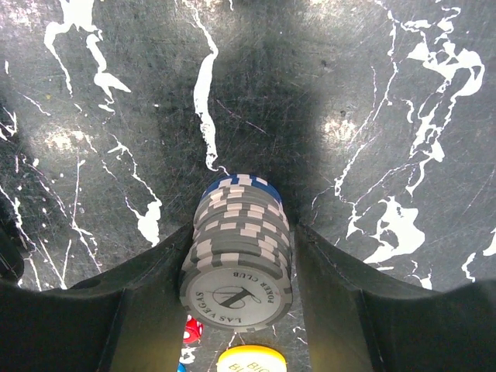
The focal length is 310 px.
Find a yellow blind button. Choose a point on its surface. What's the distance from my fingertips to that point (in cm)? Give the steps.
Where the fingertips would meet: pixel (245, 229), depth ≈ 14.9 cm
Yellow blind button: pixel (246, 358), depth ≈ 21.1 cm
Ahead = object depth - fingertip depth = 21.1 - 14.9 = 6.2 cm
Right of the fingertips ≈ 0.0 cm
Down from the fingertips ≈ 9.9 cm
Distance = √(ahead² + right² + down²) = √(6.2² + 0.0² + 9.9²) = 11.7 cm
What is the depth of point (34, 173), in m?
0.140
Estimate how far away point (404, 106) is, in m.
0.118
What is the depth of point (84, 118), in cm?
12.5
